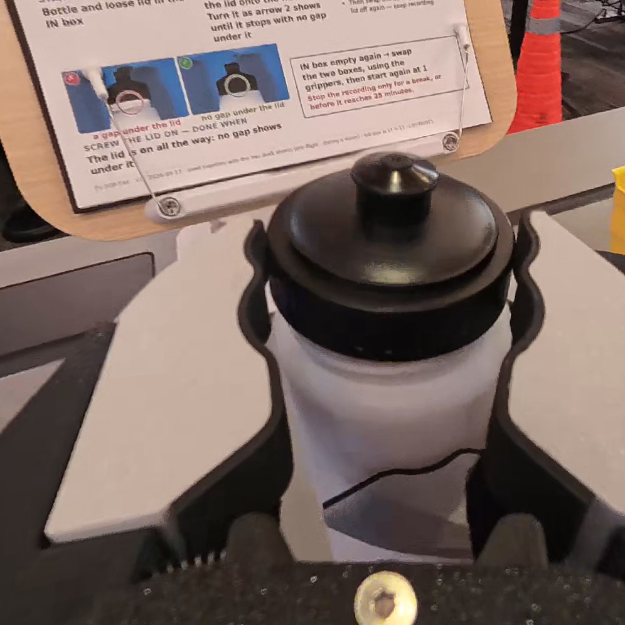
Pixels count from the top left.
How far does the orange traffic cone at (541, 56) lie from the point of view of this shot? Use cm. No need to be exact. 166
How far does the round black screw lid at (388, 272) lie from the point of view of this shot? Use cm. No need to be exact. 11
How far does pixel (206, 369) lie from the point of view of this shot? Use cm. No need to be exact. 9
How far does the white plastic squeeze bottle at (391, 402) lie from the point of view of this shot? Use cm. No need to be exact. 13
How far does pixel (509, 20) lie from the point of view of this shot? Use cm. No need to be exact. 315
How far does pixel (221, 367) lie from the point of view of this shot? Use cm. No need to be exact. 9
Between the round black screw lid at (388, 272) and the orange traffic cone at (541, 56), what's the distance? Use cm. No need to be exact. 198
